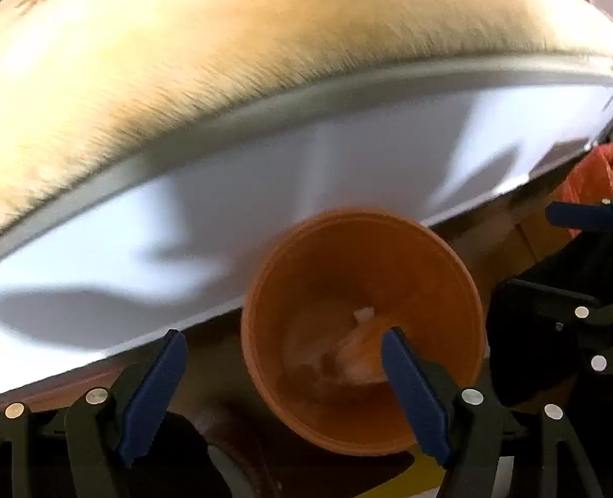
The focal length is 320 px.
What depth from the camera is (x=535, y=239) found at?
59.8 cm

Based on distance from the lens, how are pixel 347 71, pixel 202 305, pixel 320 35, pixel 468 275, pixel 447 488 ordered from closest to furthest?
pixel 447 488 → pixel 320 35 → pixel 347 71 → pixel 468 275 → pixel 202 305

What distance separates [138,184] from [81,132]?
82mm

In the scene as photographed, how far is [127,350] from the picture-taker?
16.64 inches

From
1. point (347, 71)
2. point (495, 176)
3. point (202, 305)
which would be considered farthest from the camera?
point (495, 176)

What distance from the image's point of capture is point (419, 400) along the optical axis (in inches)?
3.09

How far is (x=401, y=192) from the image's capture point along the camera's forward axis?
0.35 m

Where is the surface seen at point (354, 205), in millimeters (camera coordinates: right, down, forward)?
(50, -45, 324)

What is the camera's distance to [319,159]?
0.22 metres

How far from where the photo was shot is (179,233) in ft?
0.76

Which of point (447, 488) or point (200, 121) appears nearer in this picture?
point (447, 488)

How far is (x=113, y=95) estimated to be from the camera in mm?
82

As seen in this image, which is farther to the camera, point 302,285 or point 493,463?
point 302,285

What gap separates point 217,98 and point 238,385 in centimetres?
47.8

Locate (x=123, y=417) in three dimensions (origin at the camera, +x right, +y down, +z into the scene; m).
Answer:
(-0.045, 0.042, 0.060)

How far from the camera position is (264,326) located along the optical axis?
0.33 meters

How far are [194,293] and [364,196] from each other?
22.1cm

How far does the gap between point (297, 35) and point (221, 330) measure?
484mm

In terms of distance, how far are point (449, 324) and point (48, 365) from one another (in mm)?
561

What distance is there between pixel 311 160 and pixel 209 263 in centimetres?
14.8

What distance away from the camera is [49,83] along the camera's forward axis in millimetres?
70

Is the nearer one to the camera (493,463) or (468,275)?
(493,463)

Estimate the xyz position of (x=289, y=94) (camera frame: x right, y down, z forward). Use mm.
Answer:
(-7, -68, 128)
